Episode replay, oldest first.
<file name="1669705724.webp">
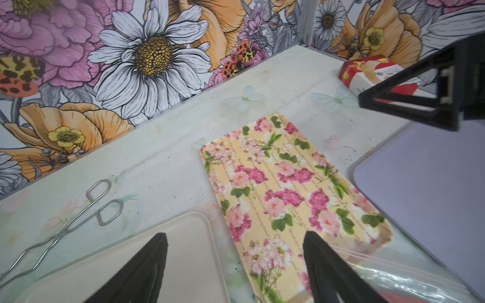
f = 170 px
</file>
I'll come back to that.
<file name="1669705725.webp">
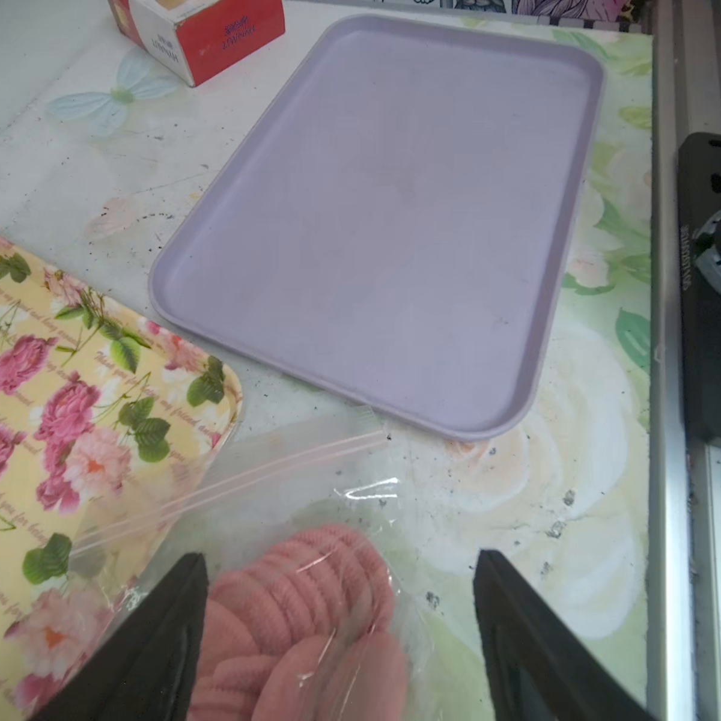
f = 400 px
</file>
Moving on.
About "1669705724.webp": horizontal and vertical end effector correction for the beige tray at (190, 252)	left 7.4 cm, then down 17.4 cm
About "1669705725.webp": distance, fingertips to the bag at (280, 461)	10.7 cm
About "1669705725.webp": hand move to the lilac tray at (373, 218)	right 1.8 cm, then up 4.0 cm, then forward 20.5 cm
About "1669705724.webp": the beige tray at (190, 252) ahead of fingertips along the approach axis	10.6 cm
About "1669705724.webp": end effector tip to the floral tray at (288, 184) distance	23.9 cm
